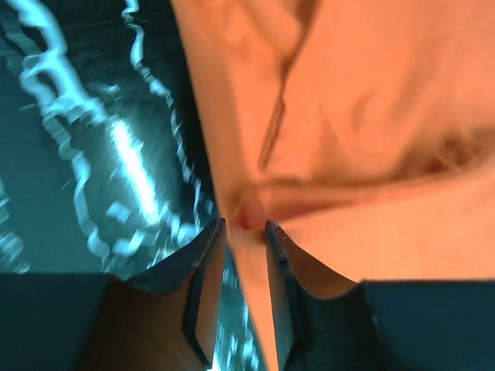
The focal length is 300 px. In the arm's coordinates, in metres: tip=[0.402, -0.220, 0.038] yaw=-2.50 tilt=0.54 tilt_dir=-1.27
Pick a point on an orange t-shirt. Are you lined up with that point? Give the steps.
Orange t-shirt: at (348, 111)
Going straight down, the gripper lands at: (244, 226)
Offset right in the image ~ 0.054 m
Offset up in the image ~ 0.054 m
Image right, in the arm's axes = (cos(yaw), sin(yaw)) = (cos(-2.50), sin(-2.50)) = (-0.801, -0.598)
Image up, in the arm's axes = (-sin(yaw), cos(yaw)) = (0.598, -0.801)
Move = offset right * image right + offset up * image up = 0.054 * (-0.801, -0.598) + 0.054 * (0.598, -0.801) = (-0.011, -0.076) m
New position = tip + move = (0.402, -0.220) + (-0.011, -0.076) = (0.391, -0.296) m
Length of the move = sqrt((-0.011)**2 + (-0.076)**2) = 0.077 m
Lined up (within 0.02 m)? 0.077 >= 0.02, so no
